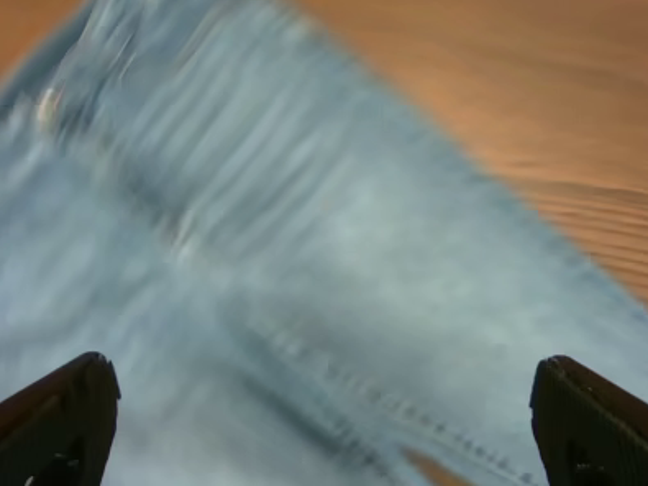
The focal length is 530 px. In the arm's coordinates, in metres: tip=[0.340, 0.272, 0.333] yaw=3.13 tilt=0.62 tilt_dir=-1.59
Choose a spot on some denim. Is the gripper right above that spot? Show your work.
Denim: pixel (199, 212)
Going straight down, the gripper lands at: (324, 311)
Offset right in the picture ≈ -0.105 m
Offset up in the picture ≈ 0.080 m
Picture right, in the arm's axes = (cos(yaw), sin(yaw)) = (cos(3.13), sin(3.13)) = (-1.000, 0.012)
Picture up, in the arm's axes = (-sin(yaw), cos(yaw)) = (-0.012, -1.000)
Move = offset right × picture right + offset up × picture up = -0.105 × (-1.000, 0.012) + 0.080 × (-0.012, -1.000) = (0.104, -0.081) m
Goal = tip + move = (0.340, 0.272) + (0.104, -0.081) = (0.444, 0.191) m
Length of the move = √(0.104² + (-0.081)²) = 0.132 m
Lined up (within 0.02 m)? 0.132 ≥ 0.02, so no
